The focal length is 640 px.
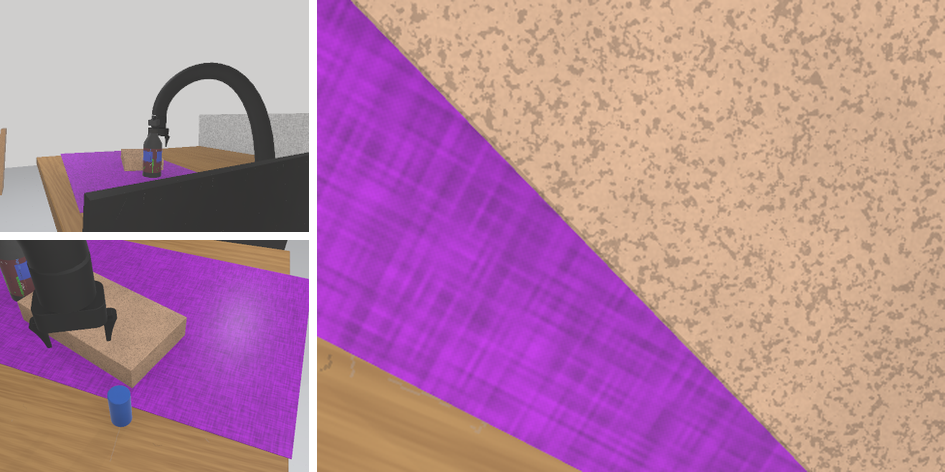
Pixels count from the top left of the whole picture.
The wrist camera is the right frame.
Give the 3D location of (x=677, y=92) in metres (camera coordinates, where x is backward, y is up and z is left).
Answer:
(-0.114, 0.025, -0.008)

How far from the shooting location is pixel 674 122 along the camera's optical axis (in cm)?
11.5

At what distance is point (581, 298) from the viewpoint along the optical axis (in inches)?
6.35

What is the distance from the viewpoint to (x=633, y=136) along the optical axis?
11.5cm

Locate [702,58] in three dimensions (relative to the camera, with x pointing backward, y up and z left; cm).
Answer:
(-11.4, 3.1, -1.3)

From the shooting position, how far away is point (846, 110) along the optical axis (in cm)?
11.7

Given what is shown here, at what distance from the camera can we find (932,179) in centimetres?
12.0

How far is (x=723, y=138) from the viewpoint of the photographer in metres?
0.12

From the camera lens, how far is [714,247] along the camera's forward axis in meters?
0.12

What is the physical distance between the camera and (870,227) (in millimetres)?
120

